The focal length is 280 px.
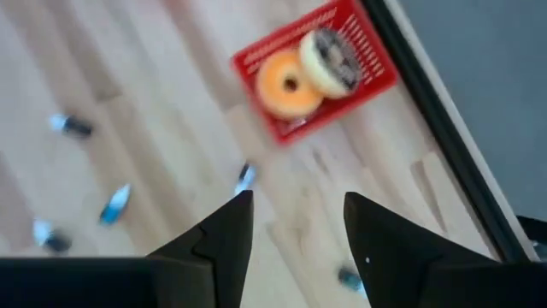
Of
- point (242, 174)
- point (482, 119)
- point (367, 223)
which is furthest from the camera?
point (482, 119)

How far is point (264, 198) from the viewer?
35.3cm

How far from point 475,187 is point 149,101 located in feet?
1.409

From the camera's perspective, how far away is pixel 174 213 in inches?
13.74

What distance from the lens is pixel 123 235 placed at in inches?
13.65

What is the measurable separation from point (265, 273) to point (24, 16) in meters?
0.444

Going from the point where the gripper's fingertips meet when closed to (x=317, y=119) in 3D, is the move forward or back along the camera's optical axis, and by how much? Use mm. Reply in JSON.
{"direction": "forward", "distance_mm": 206}

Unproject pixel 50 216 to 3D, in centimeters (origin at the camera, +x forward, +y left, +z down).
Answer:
(34.4, 28.0, 7.5)

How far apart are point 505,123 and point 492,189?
1161mm

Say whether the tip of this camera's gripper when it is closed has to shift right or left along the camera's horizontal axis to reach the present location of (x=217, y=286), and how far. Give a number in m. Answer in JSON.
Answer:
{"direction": "left", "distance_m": 0.023}

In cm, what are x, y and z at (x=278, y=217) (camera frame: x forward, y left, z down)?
(35.3, -0.6, 7.8)

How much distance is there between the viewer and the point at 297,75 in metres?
0.328

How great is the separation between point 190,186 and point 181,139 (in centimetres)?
6.0

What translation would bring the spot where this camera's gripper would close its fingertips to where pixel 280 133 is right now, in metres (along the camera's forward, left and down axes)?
(0.239, 0.002, -0.047)

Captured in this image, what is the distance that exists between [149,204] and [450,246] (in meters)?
0.349

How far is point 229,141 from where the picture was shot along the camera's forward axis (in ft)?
1.156

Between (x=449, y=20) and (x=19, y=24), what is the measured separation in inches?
57.88

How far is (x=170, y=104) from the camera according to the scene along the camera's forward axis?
1.152 ft

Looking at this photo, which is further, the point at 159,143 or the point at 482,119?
the point at 482,119

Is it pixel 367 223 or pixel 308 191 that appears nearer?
pixel 367 223

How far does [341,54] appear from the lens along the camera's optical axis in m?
0.310

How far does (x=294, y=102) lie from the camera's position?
0.325 metres

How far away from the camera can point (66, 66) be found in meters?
0.348

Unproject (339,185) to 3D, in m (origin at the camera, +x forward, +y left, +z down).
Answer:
(0.356, -0.084, 0.037)

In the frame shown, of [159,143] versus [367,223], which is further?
[159,143]

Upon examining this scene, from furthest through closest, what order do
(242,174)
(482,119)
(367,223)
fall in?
1. (482,119)
2. (242,174)
3. (367,223)

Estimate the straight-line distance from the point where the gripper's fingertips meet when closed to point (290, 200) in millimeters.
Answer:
248
